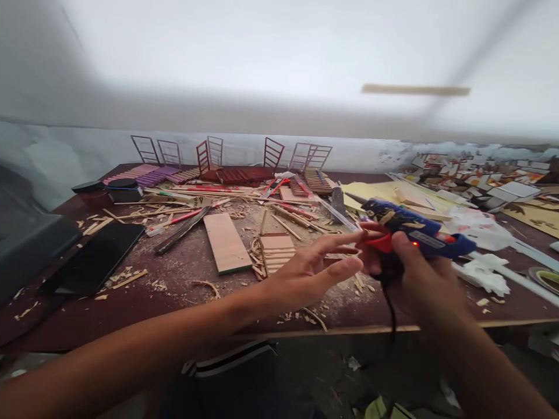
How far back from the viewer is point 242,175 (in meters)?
0.53

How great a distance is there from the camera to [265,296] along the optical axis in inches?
7.82

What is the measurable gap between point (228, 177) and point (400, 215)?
0.42 m

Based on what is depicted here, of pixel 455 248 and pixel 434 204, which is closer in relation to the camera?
pixel 455 248

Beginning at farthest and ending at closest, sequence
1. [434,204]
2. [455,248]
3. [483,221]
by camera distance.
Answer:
[434,204] → [483,221] → [455,248]

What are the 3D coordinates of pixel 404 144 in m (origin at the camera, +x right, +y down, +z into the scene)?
(0.454, -0.319, 0.756)

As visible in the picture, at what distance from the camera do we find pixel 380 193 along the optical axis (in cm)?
60.3

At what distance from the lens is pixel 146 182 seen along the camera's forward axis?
466mm

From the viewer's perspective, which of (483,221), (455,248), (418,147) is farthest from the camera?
(418,147)

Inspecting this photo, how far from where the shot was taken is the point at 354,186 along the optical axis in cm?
61.7

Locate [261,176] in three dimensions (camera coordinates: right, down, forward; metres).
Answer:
(-0.055, -0.126, 0.540)

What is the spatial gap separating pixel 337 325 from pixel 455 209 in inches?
19.91

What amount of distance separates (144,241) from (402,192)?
728mm

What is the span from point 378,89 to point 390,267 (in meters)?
0.62

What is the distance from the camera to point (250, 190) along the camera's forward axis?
511mm

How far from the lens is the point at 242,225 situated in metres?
0.40

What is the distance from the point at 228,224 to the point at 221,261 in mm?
106

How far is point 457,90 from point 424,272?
71.6 centimetres

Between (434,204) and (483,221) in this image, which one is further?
(434,204)

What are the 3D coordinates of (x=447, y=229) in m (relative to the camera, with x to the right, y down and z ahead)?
(0.397, 0.061, 0.507)

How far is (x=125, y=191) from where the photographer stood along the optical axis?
1.259 feet

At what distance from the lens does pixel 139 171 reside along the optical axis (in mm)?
501
